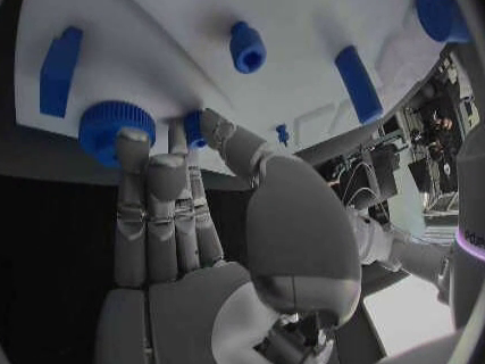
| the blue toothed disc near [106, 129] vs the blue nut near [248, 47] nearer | the blue nut |
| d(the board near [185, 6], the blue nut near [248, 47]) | 25 millimeters |
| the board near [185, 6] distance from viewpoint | 39 millimeters |
